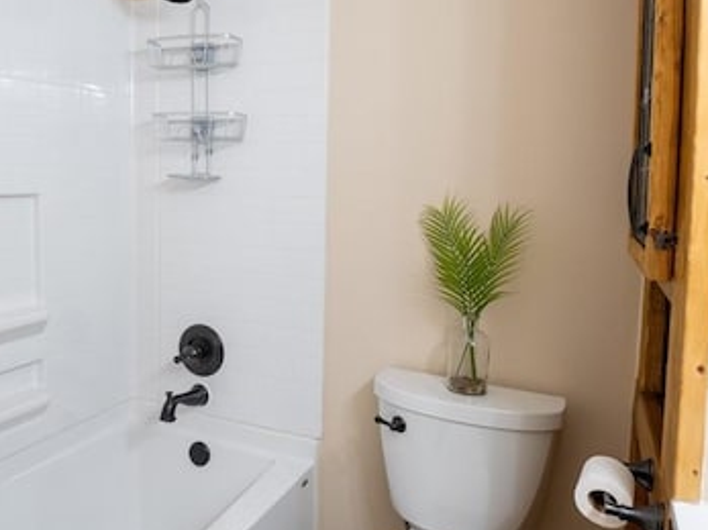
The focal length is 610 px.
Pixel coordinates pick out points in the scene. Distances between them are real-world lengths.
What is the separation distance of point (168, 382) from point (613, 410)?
1.36 meters

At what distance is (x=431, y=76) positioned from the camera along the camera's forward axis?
174cm

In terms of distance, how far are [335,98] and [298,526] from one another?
4.29ft

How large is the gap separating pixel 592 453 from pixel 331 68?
4.17 feet

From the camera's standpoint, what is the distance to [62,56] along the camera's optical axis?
5.64ft

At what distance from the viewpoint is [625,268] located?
1.67 metres

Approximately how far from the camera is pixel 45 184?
172 cm

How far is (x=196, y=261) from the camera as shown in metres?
2.04

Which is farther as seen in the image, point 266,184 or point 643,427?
point 266,184

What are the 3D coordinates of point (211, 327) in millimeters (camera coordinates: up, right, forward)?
(-207, -490, 2040)

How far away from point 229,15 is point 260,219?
0.68 m

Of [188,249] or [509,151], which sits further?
[188,249]

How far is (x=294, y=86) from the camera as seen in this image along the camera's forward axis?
6.09 ft

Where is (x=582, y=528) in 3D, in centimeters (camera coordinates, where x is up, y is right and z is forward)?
(-68, 58, 179)

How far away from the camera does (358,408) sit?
1949mm

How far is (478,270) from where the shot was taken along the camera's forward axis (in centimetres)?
167

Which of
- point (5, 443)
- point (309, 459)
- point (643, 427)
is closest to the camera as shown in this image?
point (643, 427)

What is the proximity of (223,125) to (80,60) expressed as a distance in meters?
0.50

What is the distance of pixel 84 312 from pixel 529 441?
135 centimetres

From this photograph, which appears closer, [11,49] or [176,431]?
[11,49]

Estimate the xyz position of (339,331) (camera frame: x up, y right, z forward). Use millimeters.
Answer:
(-199, -57, 1933)

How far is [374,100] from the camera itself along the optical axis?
71.0 inches

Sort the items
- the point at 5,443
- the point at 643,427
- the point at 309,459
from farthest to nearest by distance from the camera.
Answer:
the point at 309,459 > the point at 5,443 > the point at 643,427
